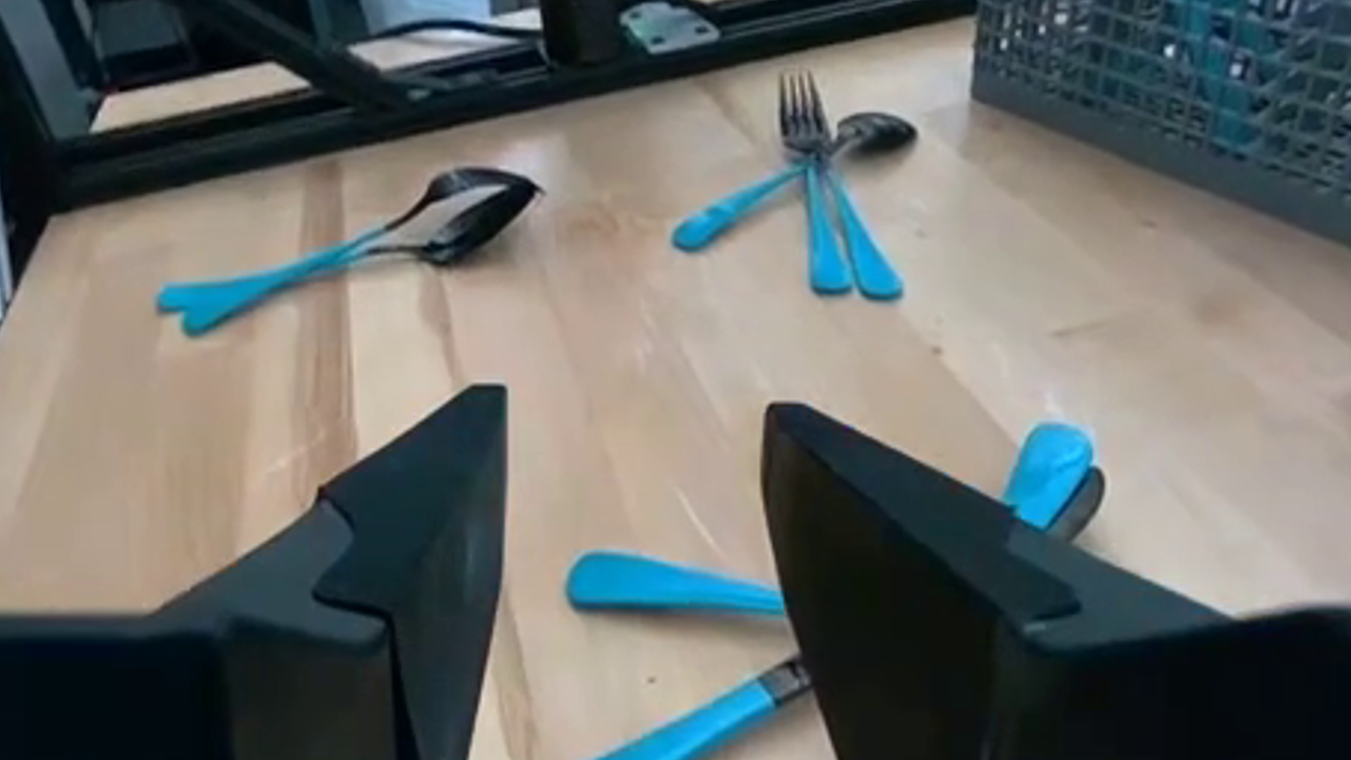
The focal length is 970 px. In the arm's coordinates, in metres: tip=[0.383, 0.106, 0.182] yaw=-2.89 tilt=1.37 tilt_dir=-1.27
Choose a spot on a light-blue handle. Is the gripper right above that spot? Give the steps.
Light-blue handle: at (720, 215)
Spot straight below the gripper: below the picture
Error right in the picture ≈ 0.033 m
Error up in the picture ≈ 0.333 m
Picture right, in the arm's axes = (cos(yaw), sin(yaw)) = (cos(-2.89), sin(-2.89)) = (-0.969, -0.249)
Picture up, in the arm's axes = (-sin(yaw), cos(yaw)) = (0.249, -0.969)
Move = error right × picture right + error up × picture up = 0.033 × (-0.969, -0.249) + 0.333 × (0.249, -0.969) = (0.051, -0.331) m
New position = tip + move = (0.383, 0.106) + (0.051, -0.331) = (0.434, -0.225) m
Distance to move = √(0.051² + (-0.331)²) = 0.335 m
Lined up (within 0.02 m)? 0.335 ≥ 0.02, so no
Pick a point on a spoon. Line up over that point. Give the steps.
Spoon: at (212, 301)
Spot straight below the gripper: below the picture
Error right in the picture ≈ -0.221 m
Error up in the picture ≈ 0.307 m
Picture right, in the arm's axes = (cos(yaw), sin(yaw)) = (cos(-2.89), sin(-2.89)) = (-0.969, -0.249)
Picture up, in the arm's axes = (-sin(yaw), cos(yaw)) = (0.249, -0.969)
Move = error right × picture right + error up × picture up = -0.221 × (-0.969, -0.249) + 0.307 × (0.249, -0.969) = (0.291, -0.242) m
New position = tip + move = (0.383, 0.106) + (0.291, -0.242) = (0.674, -0.136) m
Distance to move = √(0.291² + (-0.242)²) = 0.378 m
Lined up to begin with (within 0.02 m)? 0.378 ≥ 0.02, so no
